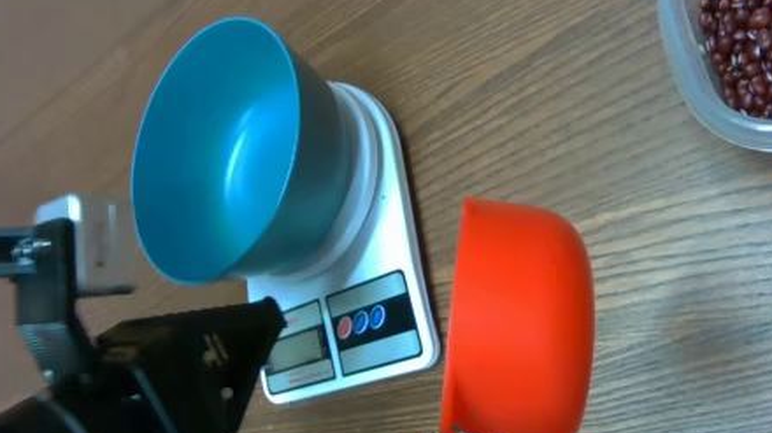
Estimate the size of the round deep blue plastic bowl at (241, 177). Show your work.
True span ~ 16.2 cm
Opposite edges: (219, 21), (253, 275)
Apparent span = sqrt((253 - 219)**2 + (275 - 21)**2) = 256 px
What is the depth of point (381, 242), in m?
0.365
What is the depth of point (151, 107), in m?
0.386
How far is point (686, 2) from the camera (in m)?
0.241
